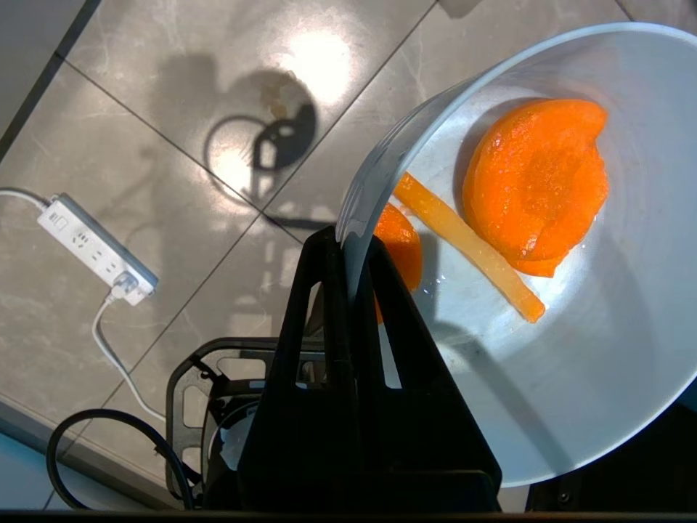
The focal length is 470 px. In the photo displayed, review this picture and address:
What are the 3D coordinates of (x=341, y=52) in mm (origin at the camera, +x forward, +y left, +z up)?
(727, 12, 318)

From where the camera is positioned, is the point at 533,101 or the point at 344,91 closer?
the point at 533,101

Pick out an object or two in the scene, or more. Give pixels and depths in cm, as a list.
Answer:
- dish (637, 349): 14.5 cm
- scraps (534, 181): 13.0 cm
- white power strip (96, 246): 74.4 cm

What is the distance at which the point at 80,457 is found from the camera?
0.93m

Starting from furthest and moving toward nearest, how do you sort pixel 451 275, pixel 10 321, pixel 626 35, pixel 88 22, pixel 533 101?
pixel 10 321 → pixel 88 22 → pixel 451 275 → pixel 533 101 → pixel 626 35

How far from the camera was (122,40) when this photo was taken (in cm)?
67.1

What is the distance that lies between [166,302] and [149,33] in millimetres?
441

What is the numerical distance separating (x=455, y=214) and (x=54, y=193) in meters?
0.79

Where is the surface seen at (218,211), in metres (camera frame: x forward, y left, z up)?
(0.784, 0.220, 0.085)

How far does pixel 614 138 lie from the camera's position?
0.14 m

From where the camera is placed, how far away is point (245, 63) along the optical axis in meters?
0.71

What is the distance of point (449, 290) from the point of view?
0.16 meters

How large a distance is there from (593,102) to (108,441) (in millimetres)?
1061

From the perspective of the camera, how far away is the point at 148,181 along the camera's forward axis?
74.9 centimetres

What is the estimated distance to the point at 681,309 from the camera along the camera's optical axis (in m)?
0.14

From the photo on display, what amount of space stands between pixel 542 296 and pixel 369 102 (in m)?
0.65

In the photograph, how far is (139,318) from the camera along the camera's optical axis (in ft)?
2.73

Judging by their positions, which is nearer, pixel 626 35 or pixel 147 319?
pixel 626 35
